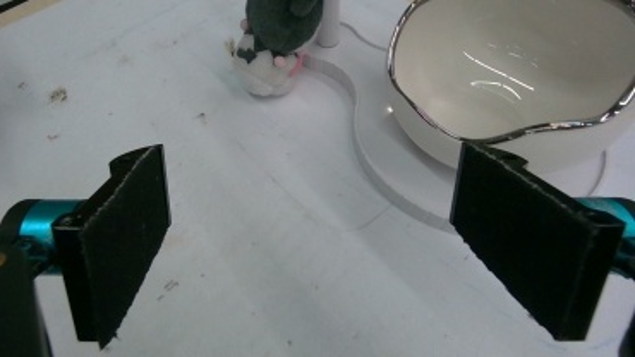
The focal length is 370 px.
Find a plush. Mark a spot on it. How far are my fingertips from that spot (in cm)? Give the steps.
Where the fingertips would meet: at (299, 179), depth: about 11.2 cm
Plush: at (285, 4), depth: about 25.7 cm
Forward = object depth - fingertip depth = 25.7 - 11.2 = 14.5 cm
Right of the fingertips: about 0.2 cm
Down from the fingertips: about -11.0 cm
Total distance = sqrt(forward^2 + right^2 + down^2) = sqrt(14.5^2 + 0.2^2 + (-11.0)^2) = 18.2 cm
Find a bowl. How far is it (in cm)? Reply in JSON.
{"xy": [512, 52], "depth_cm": 25.4}
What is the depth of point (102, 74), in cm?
37.5
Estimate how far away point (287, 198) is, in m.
0.27
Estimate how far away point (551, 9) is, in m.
0.23
